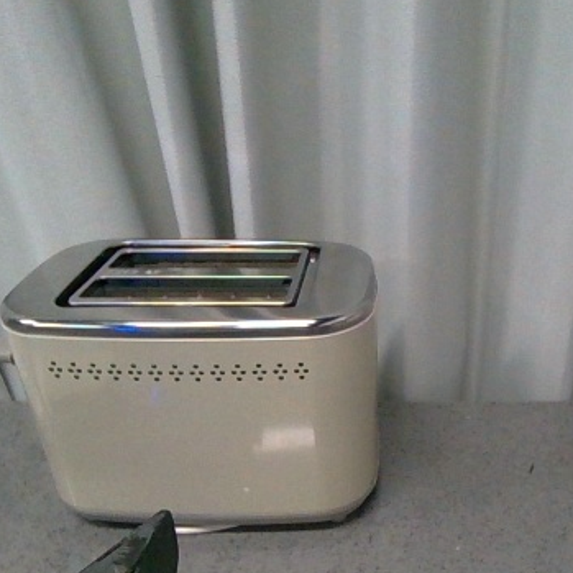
[request] Does the toaster measure less than 12 in from side to side?
[reply] yep
